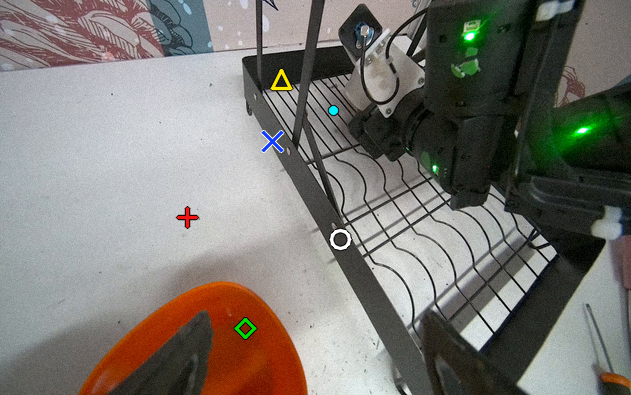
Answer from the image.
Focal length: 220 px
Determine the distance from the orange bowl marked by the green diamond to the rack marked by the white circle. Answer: About 116 mm.
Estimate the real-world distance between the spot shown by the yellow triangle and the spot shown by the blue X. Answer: About 123 mm.
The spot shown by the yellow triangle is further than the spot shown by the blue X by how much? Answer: About 58 mm.
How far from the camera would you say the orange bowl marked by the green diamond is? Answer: About 203 mm.
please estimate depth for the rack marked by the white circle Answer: About 214 mm.
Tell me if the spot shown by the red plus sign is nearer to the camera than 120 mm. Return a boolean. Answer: False
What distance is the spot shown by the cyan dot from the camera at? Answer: About 383 mm.
